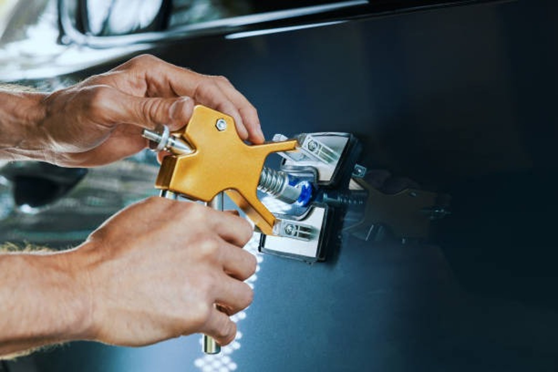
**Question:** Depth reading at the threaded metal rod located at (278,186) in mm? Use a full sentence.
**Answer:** The camera's distance to the threaded metal rod located at (278,186) comes out to 662 mm.

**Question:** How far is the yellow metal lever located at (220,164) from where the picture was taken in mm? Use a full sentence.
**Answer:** In this image, the depth of the yellow metal lever located at (220,164) is roughly 607 mm.

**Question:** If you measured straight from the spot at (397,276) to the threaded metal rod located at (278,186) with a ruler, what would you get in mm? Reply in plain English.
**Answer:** Straight-line distance, the spot at (397,276) to the threaded metal rod located at (278,186): 102 mm.

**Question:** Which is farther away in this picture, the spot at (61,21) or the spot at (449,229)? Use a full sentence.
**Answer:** Between the spot at (61,21) and the spot at (449,229), the one lying at greater depth is the spot at (61,21).

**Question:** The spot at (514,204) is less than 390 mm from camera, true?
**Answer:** No

